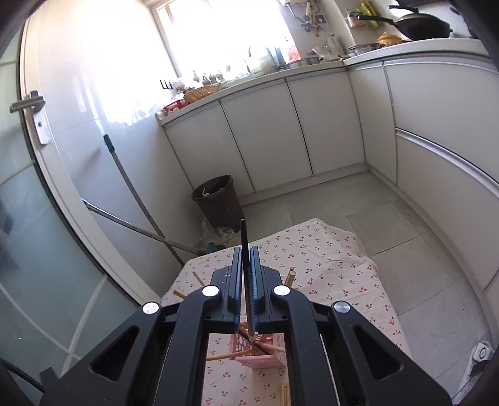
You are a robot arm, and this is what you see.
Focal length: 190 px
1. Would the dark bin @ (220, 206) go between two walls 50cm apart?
yes
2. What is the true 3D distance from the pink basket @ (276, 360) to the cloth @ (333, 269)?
~25.3cm
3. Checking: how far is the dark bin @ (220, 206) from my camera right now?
~103.0cm
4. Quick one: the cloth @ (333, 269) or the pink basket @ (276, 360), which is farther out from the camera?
the cloth
